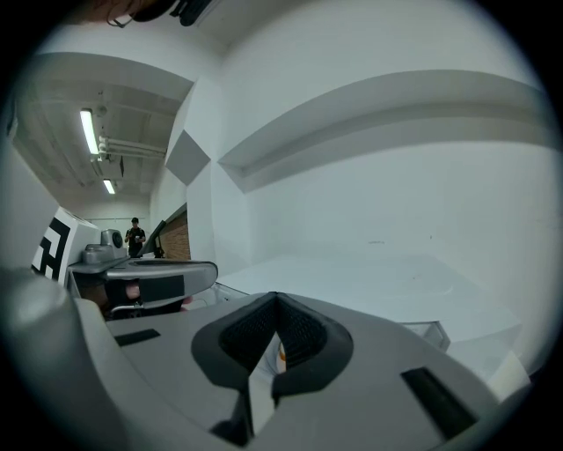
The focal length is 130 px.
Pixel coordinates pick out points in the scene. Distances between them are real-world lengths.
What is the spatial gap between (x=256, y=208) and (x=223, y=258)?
0.283m

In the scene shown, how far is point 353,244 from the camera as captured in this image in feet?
1.318

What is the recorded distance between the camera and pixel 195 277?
115 mm

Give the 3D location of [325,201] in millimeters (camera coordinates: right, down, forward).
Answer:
(155, -83, 449)

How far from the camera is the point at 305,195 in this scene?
491 mm

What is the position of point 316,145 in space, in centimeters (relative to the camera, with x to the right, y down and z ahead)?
(13.1, -30.2, 45.6)

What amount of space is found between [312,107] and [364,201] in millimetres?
337

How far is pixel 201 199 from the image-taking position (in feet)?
2.000

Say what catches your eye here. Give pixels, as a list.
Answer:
- person (135, 236)

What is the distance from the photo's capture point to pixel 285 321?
3.51 inches

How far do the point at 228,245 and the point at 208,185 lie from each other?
0.985ft

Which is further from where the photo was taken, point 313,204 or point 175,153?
point 175,153

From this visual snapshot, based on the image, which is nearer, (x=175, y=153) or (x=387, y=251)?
(x=387, y=251)

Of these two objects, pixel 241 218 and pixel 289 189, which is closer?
pixel 289 189

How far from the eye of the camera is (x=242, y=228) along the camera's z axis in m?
0.661

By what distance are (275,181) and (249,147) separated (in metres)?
0.189

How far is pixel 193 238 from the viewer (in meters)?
0.677

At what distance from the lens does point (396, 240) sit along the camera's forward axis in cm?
32.5
